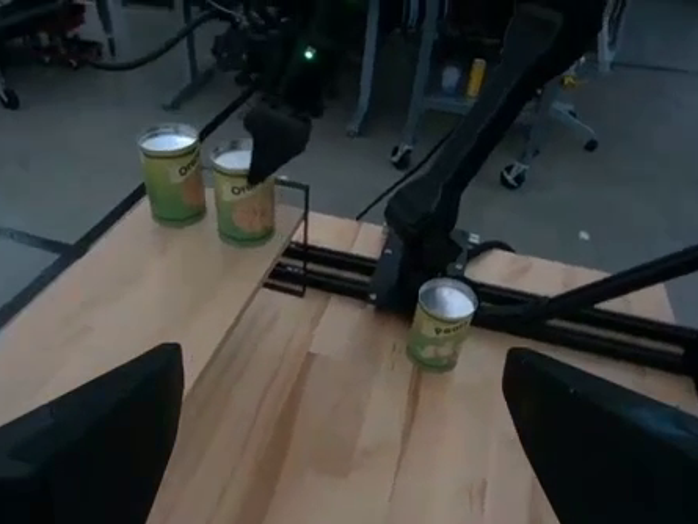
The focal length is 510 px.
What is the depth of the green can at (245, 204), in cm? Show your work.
Actual span ≈ 11.2 cm
Opposite edges: (240, 140), (249, 244)
Span in the image = √((249 − 240)² + (244 − 140)²) = 104 px
Distance = focal length × actual span ÷ span in the image = 510 × 11.2 ÷ 104 = 54.9 cm
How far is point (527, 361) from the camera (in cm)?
9.9
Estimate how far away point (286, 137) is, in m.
0.448
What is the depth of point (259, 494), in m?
0.513
